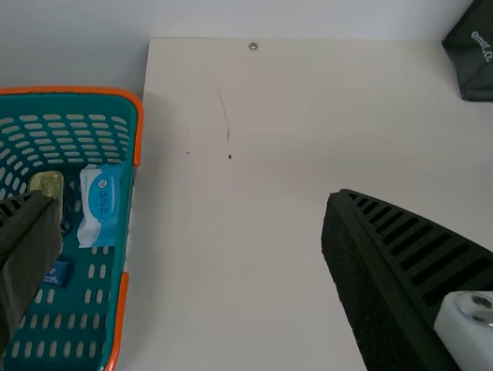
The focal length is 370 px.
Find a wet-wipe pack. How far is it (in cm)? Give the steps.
Position in the image: (100, 182)
Edges: (98, 246), (102, 165)
Span in the image = √((102 − 98)² + (246 − 165)²) = 81 px
True span ≈ 12.9 cm
Distance = focal length × true span ÷ span in the image = 370 × 12.9 ÷ 81 = 58.9 cm
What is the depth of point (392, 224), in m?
0.094
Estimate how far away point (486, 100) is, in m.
0.551
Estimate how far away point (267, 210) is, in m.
0.471
